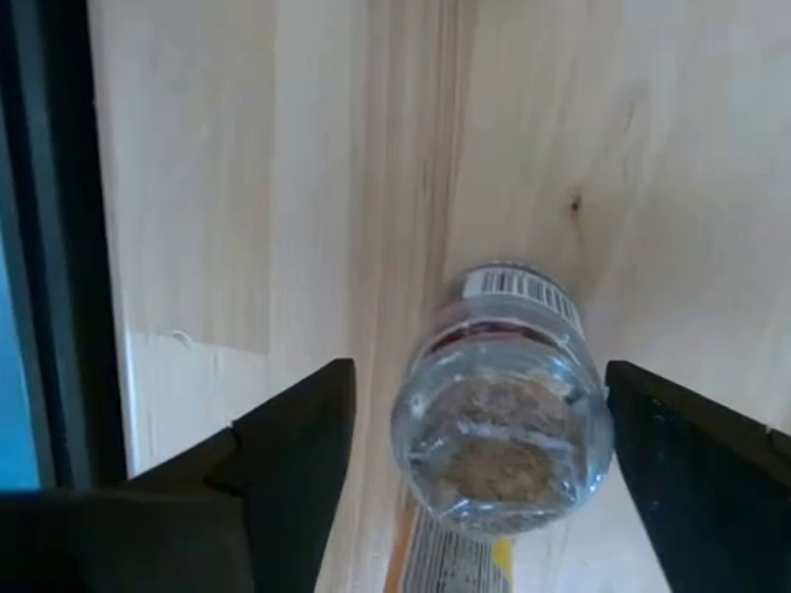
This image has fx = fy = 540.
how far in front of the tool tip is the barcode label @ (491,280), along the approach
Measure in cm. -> 2.1 cm
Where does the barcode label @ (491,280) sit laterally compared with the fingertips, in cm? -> 0.2 cm right
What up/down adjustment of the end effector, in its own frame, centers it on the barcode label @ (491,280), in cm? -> 1.5 cm up
